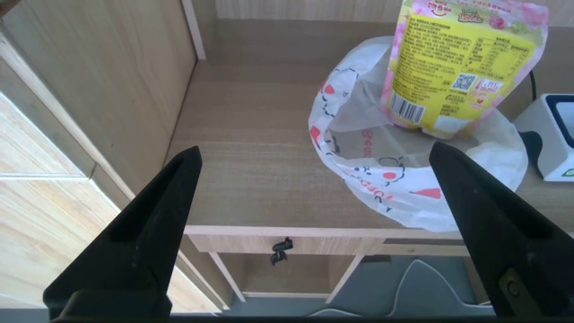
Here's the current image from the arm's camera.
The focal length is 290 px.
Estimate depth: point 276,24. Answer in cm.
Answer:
62.3 cm
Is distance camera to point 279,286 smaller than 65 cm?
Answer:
no
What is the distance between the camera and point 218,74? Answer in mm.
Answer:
530 mm
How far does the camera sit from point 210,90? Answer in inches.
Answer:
20.0 in
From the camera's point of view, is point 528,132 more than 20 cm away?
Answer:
yes
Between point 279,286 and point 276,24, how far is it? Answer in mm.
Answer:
721 mm
